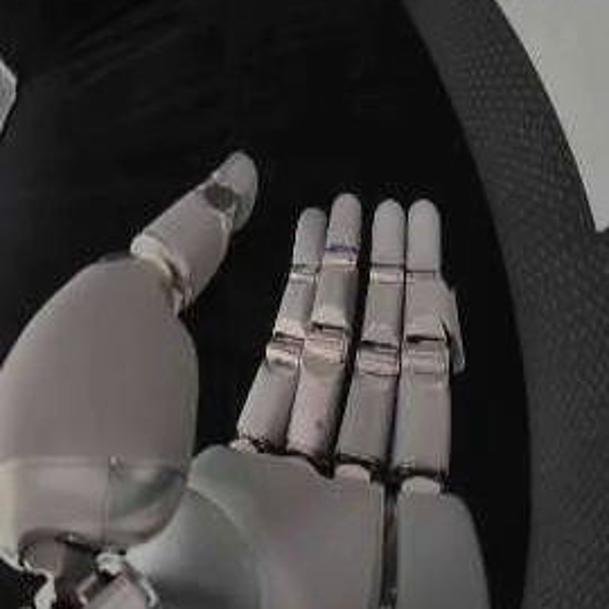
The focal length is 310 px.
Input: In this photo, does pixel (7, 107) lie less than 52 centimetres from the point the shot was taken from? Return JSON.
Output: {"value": false}
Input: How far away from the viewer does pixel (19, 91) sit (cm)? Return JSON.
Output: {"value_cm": 109.7}
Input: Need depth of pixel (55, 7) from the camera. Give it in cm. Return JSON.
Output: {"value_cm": 84.9}
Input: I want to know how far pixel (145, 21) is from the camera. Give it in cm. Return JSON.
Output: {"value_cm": 95.3}
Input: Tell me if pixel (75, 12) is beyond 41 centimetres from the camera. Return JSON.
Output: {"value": true}
